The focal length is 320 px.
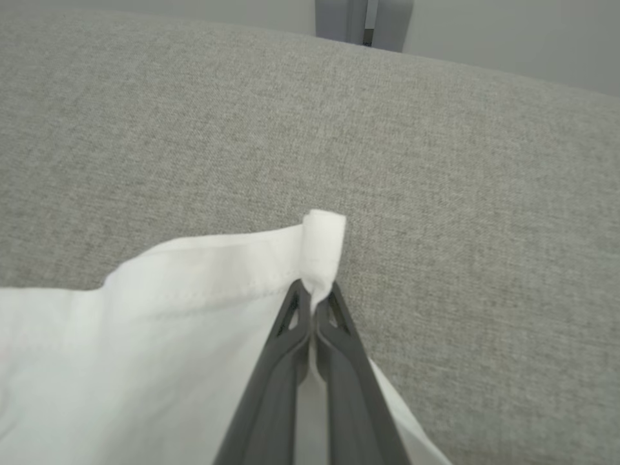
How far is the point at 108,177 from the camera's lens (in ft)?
0.426

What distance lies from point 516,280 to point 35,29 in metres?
0.277

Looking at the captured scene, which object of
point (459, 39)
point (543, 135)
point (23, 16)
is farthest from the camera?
point (459, 39)

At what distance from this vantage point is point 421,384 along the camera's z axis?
108mm

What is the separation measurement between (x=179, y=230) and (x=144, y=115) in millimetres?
65

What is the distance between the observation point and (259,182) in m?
0.135

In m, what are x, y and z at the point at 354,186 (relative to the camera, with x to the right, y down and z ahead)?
(0.019, -0.020, 0.139)

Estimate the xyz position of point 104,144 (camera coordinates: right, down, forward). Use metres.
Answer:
(-0.090, -0.038, 0.137)

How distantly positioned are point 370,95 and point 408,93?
0.019 m

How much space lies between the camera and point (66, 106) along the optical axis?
14.5 cm

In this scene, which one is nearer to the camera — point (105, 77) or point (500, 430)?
point (500, 430)

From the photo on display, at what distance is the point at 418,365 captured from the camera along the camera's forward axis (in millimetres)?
111

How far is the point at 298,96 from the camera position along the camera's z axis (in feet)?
0.528

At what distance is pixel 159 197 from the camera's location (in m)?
0.128

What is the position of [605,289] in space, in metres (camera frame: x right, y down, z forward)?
(0.124, 0.024, 0.131)

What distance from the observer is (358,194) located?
0.138 metres

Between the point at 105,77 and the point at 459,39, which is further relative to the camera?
the point at 459,39

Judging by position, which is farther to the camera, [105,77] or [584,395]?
[105,77]

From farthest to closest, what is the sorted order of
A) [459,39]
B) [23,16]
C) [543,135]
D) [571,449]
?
[459,39], [23,16], [543,135], [571,449]

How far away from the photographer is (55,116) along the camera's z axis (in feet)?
0.464

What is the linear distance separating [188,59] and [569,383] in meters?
0.223

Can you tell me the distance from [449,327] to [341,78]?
132 millimetres

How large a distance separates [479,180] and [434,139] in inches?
1.16
